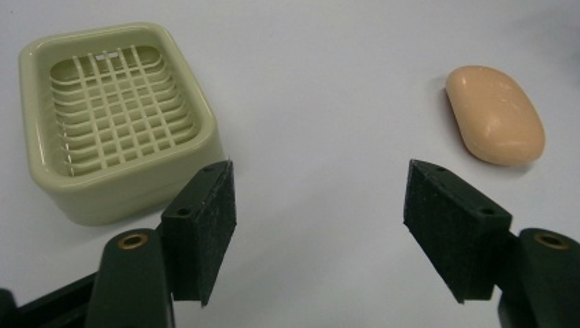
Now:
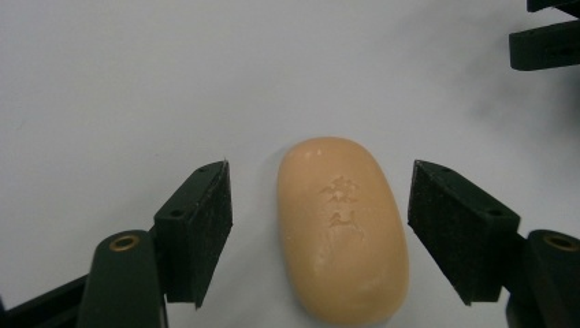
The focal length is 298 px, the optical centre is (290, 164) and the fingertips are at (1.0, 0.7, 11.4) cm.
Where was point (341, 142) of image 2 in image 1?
[490, 69]
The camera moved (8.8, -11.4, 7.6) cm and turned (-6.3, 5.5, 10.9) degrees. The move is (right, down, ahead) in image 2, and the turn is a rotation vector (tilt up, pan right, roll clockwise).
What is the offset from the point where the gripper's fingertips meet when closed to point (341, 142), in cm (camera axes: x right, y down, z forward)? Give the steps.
Same point in image 1: (490, 69)
Lens distortion: small
Without the rotation = (490, 69) rotated by (6.3, -5.5, -10.9) degrees = (435, 4)
Disparity in y = 4 - 142 = -138 px
Pixels from centre = 4 - 164 = -160 px
Depth = (focal length × move down - pixels from centre × move ahead) / disparity = (298 × (-11.4) - (-160) × 7.6) / (-138) = (-3397.2 - (-1216)) / (-138) = -2181.2 / (-138) = 15.8 cm
Right of the camera = (x - centre x) × depth / focal length = (341 - 290) × 15.8 / 298 = 2.7 cm
Down from the camera = (y - centre y) × depth / focal length = (142 - 164) × 15.8 / 298 = -1.2 cm
Offset = (right, down, depth) - fingertips = (2.7, -1.2, 15.8) - (1.0, 0.7, 11.4) = (1.7, -1.9, 4.4) cm
Between the fingers? no
